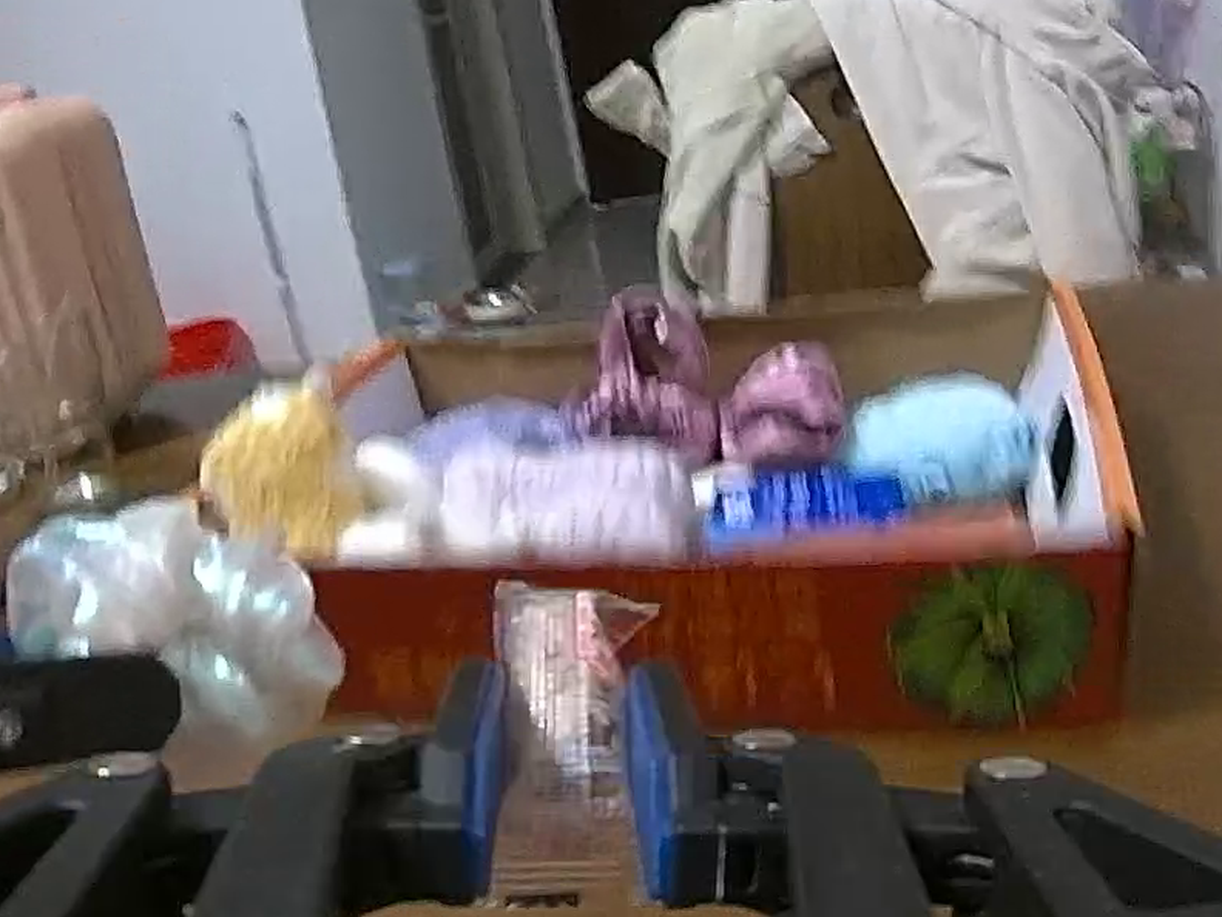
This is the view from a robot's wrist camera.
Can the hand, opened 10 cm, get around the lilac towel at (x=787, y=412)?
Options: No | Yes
Yes

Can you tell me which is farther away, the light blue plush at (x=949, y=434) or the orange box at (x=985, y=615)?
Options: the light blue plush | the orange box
the light blue plush

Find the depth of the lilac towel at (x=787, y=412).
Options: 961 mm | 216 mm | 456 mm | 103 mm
456 mm

